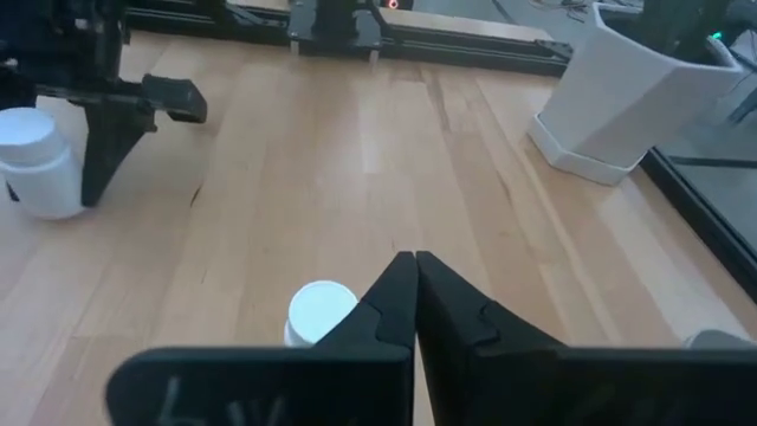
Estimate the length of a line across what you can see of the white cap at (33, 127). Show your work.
Actual span ~ 3.6 cm
Opposite edges: (33, 108), (33, 163)
Span in pixels = 163 - 108 = 55 px
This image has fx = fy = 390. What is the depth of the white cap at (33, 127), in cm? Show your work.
Depth = focal length * actual span / span in pixels = 390 * 3.6 / 55 = 25.5 cm
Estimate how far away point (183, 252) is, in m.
0.28
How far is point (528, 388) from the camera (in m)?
0.04
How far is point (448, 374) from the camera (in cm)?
7.3
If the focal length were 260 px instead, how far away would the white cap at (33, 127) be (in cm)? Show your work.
Depth = focal length * actual span / span in pixels = 260 * 3.6 / 55 = 17.0 cm
